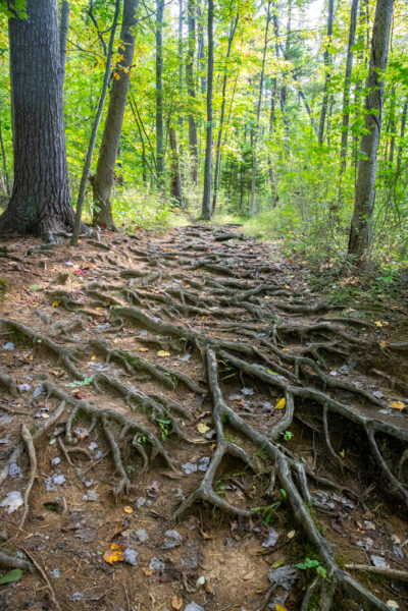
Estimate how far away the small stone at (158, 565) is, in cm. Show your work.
Edge pixels: (157, 557), (157, 573)
Real size ≈ 11.0 cm
Apparent size = 573 - 557 = 16 px
Focal length ≈ 350 px
Distance = focal length × real size / apparent size = 350 × 11.0 / 16 = 240.6 cm
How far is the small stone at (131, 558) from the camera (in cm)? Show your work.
Edge pixels: (130, 548), (130, 565)
Real size ≈ 11.8 cm
Apparent size = 565 - 548 = 17 px
Distance = focal length × real size / apparent size = 350 × 11.8 / 17 = 242.9 cm
